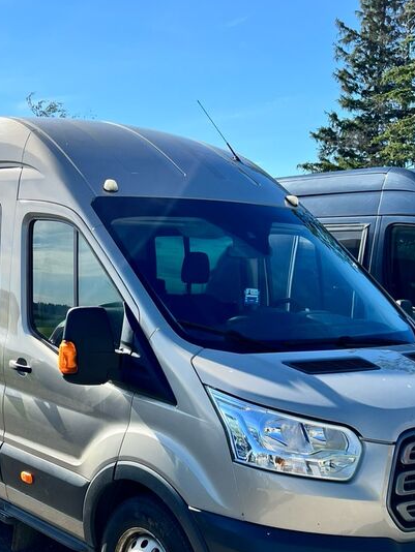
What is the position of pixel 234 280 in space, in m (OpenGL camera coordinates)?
(0.13, -0.02, -4.14)

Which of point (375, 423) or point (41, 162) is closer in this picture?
point (375, 423)

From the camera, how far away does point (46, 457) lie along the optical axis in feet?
14.1

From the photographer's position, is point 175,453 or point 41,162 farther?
point 41,162

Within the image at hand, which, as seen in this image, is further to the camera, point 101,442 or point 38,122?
point 38,122

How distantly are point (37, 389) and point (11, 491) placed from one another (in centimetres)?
72

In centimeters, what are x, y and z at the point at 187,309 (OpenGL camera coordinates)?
(-10, -16, -387)

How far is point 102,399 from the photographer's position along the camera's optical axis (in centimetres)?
393

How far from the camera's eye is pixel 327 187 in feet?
27.6

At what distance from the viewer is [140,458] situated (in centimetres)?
366

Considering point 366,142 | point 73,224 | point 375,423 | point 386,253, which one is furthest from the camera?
point 366,142

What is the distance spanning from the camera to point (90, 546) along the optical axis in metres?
4.02

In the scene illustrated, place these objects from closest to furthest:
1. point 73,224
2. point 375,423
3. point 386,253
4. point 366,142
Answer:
1. point 375,423
2. point 73,224
3. point 386,253
4. point 366,142

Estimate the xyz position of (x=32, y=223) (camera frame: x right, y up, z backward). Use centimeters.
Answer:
(-99, 30, -458)

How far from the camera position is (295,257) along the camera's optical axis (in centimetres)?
456

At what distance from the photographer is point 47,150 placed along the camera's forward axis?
4.49 meters

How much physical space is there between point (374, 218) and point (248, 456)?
4875 mm

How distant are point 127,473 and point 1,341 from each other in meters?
1.38

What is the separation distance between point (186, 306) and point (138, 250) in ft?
1.31

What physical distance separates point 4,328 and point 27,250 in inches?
19.0

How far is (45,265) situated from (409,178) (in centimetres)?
427

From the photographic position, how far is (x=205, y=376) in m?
3.47

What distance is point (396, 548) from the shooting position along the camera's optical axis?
327 centimetres
